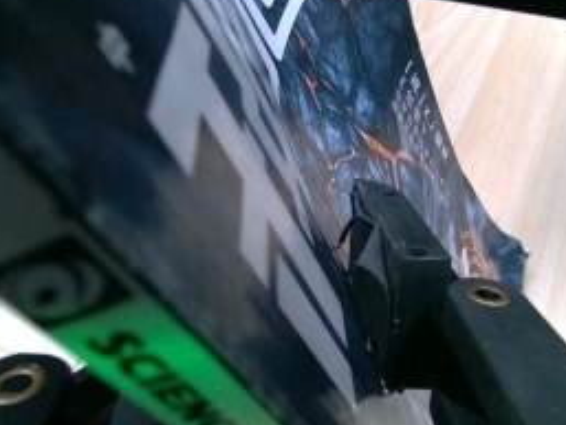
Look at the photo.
As seen in the photo, which lies farther from the camera: the surface at column 536, row 386 or the surface at column 373, row 293? Reply in plain English. -> The surface at column 373, row 293 is the farther one.
Is it the case that the surface at column 479, row 311 lies farther from the camera than the surface at column 485, row 175? Answer yes or no. -> No
I'd like the distance from the camera to the surface at column 86, row 399. Round it. Reply in plain English. -> Around 6 centimeters.
is the surface at column 470, row 102 further away than 20 centimeters from cam
Answer yes or no. -> Yes
I'd like the distance from the camera to the surface at column 536, row 131. Round it. Reply in plain English. -> About 35 centimeters from the camera.
The surface at column 479, row 311 is how far from the surface at column 373, row 293? Round it. Reply in plain English. -> Roughly 2 centimeters.
what's the real distance the surface at column 86, row 399 to the surface at column 536, row 386
Round it. Reply in plain English. -> It comes to 6 centimeters.
